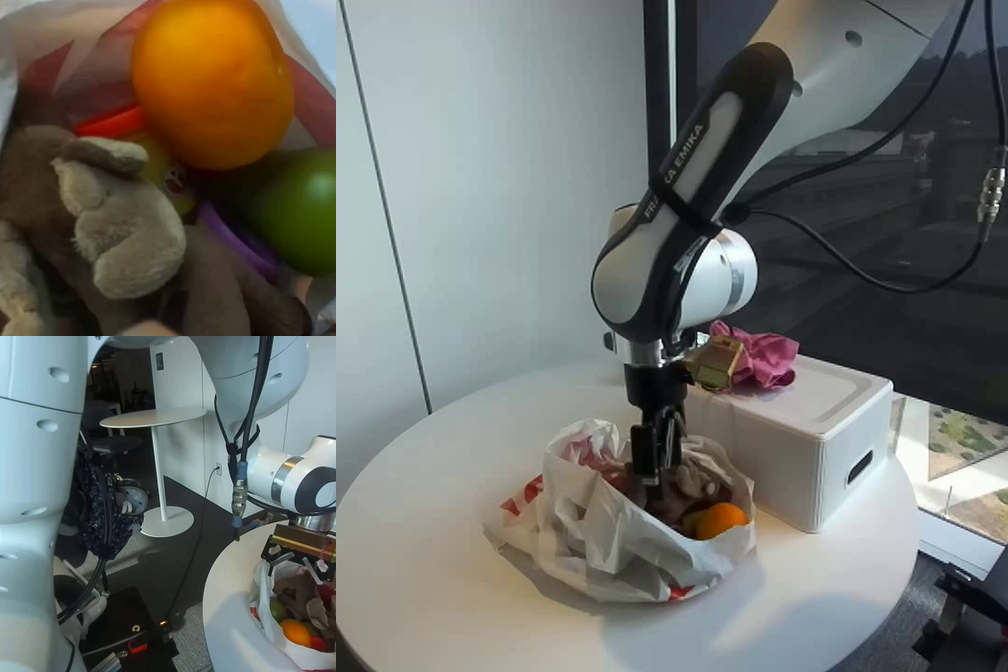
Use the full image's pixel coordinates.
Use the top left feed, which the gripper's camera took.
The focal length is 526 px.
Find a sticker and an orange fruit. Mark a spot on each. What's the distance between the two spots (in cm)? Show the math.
Sticker: at (165, 173), depth ≈ 24.0 cm
Orange fruit: at (213, 75), depth ≈ 19.5 cm
Offset across the image ≈ 3.9 cm
Depth offset = 24.0 - 19.5 = 4.5 cm
Total distance = sqrt(offset across the image^2 + depth offset^2) = sqrt(3.9^2 + 4.5^2) = 6.0 cm
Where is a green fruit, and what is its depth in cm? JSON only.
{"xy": [324, 216], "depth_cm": 23.4}
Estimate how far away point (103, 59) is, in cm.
26.5
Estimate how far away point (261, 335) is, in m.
0.236
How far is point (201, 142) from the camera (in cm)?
21.5
